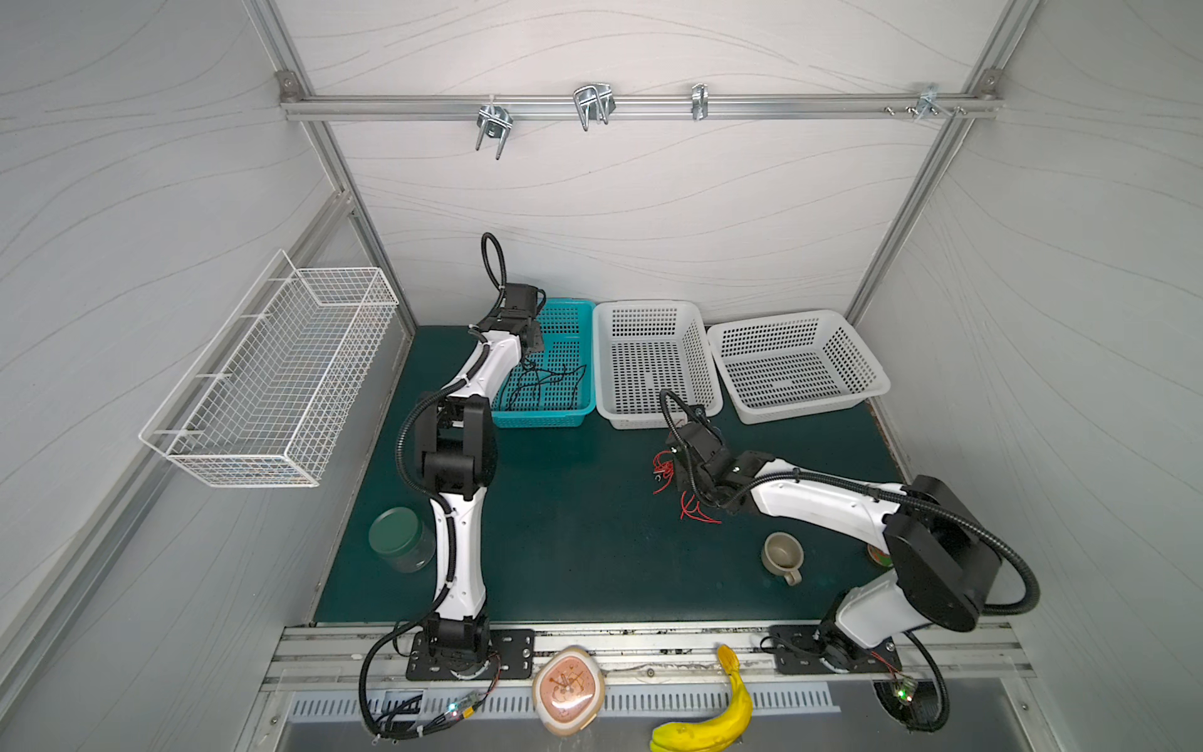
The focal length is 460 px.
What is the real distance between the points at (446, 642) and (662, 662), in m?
0.344
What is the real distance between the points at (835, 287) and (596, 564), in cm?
88.9
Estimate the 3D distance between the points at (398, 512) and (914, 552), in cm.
74.6
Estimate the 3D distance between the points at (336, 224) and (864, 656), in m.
1.143
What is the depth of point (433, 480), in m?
0.602
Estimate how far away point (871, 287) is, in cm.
115.2
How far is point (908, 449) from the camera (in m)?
1.062
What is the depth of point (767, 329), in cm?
104.9
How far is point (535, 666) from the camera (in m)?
0.741
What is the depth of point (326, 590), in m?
0.824
